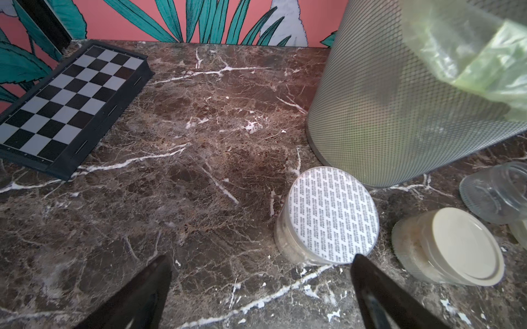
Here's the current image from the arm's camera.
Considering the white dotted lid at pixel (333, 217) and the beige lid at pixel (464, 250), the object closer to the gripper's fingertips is the white dotted lid.
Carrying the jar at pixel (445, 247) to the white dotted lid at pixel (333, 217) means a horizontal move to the left in the frame.
